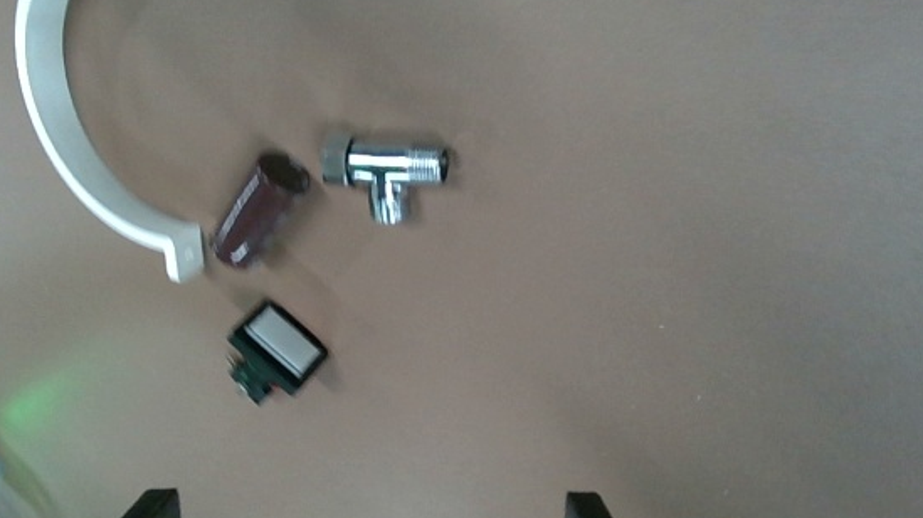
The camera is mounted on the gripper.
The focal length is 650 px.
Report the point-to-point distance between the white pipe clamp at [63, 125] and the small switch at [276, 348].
The Euclidean distance from the white pipe clamp to the small switch measures 17.5 cm.
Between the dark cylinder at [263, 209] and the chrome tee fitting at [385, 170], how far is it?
A string stretched from the chrome tee fitting to the dark cylinder would measure 6.8 cm.
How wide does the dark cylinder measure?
The dark cylinder has a width of 2.4 cm.
